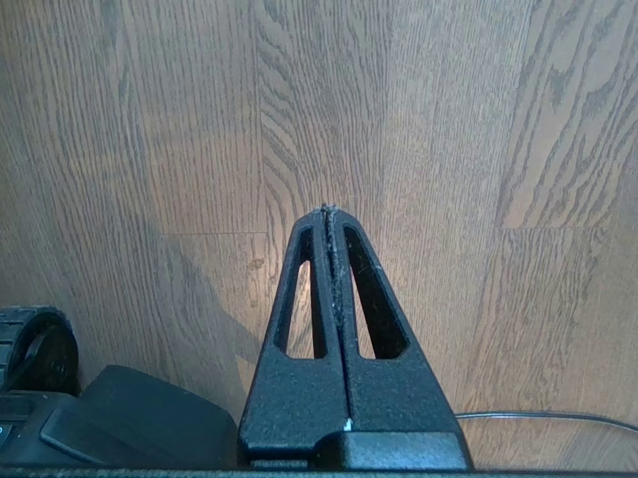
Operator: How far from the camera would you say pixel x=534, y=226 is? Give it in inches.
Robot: About 19.0 inches
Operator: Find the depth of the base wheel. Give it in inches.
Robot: About 16.1 inches
